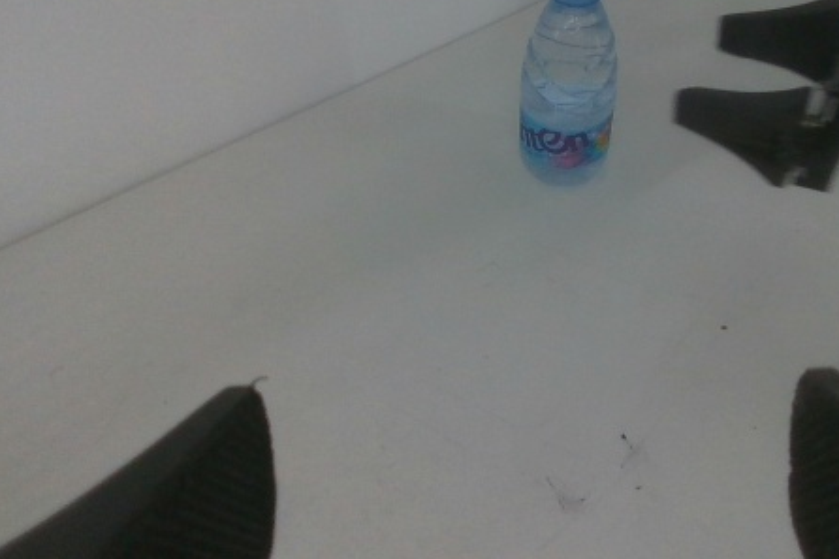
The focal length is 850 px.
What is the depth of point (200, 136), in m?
0.640
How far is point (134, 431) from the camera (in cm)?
49.9
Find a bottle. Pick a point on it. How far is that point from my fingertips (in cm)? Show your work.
Where the fingertips would meet: pixel (532, 442), depth ≈ 11.9 cm
Bottle: pixel (569, 70), depth ≈ 54.2 cm
Forward = object depth - fingertip depth = 54.2 - 11.9 = 42.3 cm
Right of the fingertips ≈ 3.7 cm
Down from the fingertips ≈ -12.6 cm
Total distance = √(forward² + right² + down²) = √(42.3² + 3.7² + (-12.6)²) = 44.3 cm
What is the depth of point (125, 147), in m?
0.606
